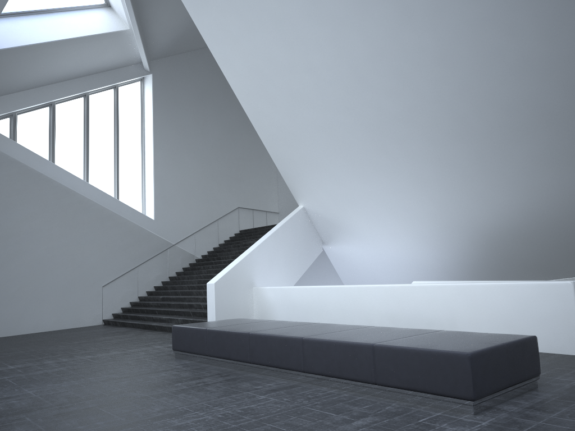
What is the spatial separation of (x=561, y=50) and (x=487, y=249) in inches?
245

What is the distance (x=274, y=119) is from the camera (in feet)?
45.1

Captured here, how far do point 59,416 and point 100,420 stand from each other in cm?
57

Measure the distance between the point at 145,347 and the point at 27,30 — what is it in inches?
381

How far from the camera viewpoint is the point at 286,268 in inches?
610

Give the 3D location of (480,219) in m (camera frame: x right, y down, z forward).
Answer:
(4.55, 0.09, 11.74)

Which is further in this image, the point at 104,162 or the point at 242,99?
the point at 104,162

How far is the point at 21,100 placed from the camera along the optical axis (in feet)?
49.8

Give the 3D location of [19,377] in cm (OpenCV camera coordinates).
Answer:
(-407, 247, 757)

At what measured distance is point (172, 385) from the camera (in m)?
6.55

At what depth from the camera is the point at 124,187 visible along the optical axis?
1886cm

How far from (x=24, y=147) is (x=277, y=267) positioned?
851 cm

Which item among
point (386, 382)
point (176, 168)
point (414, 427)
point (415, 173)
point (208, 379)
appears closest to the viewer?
point (414, 427)

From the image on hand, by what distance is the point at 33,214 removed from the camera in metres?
15.1

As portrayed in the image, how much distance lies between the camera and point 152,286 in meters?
18.7

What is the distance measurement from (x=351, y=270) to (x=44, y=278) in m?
10.7

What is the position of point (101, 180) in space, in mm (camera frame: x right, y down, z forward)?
(-6729, -1273, 18057)

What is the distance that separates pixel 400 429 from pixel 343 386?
155cm

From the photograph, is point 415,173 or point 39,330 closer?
point 415,173

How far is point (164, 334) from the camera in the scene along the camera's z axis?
42.2ft

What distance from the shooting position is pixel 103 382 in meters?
6.94

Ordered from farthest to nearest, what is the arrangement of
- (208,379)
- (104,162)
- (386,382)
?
1. (104,162)
2. (208,379)
3. (386,382)

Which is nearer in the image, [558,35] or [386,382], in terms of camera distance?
[386,382]
